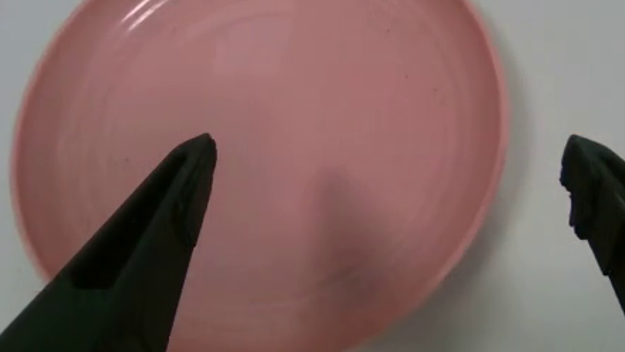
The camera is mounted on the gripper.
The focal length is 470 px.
[request] nearer the camera? the point at <209, 330> or the plate at <263, 131>
[reply] Of the point at <209, 330> and the plate at <263, 131>, nearest the camera position is the point at <209, 330>.
[request] dist the point at <101, 139> to the plate at <263, 131>? [millimeters]
[reply] The plate at <263, 131> lies at a distance from the point at <101, 139> of about 62 millimetres.
[request] I need to know which is nearer the camera, the point at <198, 159> or the point at <6, 173>.
[reply] Of the point at <198, 159> and the point at <6, 173>, nearest the camera position is the point at <198, 159>.
[request] I need to know which is nearer the camera, the point at <139, 222> or the point at <108, 73>.
[reply] In this photo, of the point at <139, 222> and the point at <108, 73>, the one closer to the camera is the point at <139, 222>.
[request] is the point at <101, 139> nearer to camera compared to the point at <151, 295>
Yes or no?
[reply] no
[request] What's the straight distance from the point at <209, 330> over to the point at <139, 222>? [millimeters]
[reply] Going straight from the point at <209, 330> to the point at <139, 222> covers 70 millimetres.
